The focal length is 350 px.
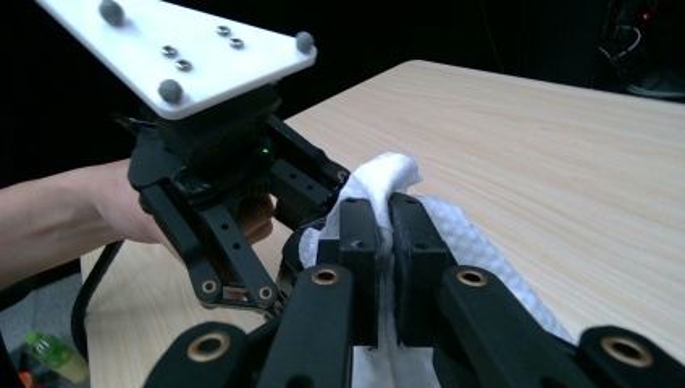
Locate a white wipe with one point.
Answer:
(461, 235)

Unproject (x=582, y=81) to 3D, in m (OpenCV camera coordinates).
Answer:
(0.950, -0.447, 1.369)

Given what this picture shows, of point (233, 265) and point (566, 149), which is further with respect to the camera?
point (566, 149)

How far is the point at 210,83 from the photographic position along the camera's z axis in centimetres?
11.2

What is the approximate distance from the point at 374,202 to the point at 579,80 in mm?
1636

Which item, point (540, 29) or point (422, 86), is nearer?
point (422, 86)

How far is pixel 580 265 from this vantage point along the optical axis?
0.253m

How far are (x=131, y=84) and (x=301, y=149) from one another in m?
0.084

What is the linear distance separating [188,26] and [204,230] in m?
0.082

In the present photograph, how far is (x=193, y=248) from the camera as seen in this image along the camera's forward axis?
139 millimetres

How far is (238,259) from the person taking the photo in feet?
0.473

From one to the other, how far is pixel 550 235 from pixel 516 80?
313 millimetres

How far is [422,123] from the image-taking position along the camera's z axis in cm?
46.4

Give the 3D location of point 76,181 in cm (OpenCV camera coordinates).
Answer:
(-15.6, -0.8, 20.6)

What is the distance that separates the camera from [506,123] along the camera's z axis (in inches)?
16.60

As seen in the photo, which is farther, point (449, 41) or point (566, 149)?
point (449, 41)

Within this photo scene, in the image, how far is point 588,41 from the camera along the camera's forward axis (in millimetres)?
1286

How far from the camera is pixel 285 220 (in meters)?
0.197
